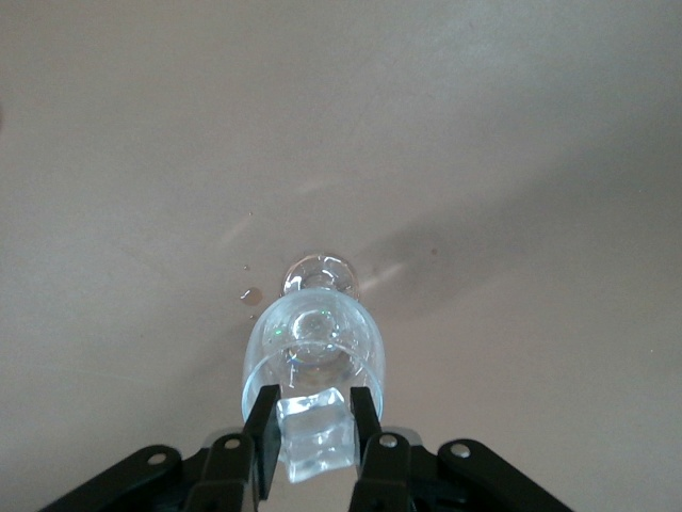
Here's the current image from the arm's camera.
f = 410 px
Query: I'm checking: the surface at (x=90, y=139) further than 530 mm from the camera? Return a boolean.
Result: False
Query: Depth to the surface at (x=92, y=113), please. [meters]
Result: Close to 0.35 m.
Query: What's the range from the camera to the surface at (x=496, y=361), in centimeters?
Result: I'd say 40 cm.
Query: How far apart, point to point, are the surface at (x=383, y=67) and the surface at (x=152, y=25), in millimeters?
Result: Straight line: 192 mm.
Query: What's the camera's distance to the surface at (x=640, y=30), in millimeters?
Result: I'd say 344 mm.
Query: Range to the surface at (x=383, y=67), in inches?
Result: The surface at (x=383, y=67) sits about 14 in away.
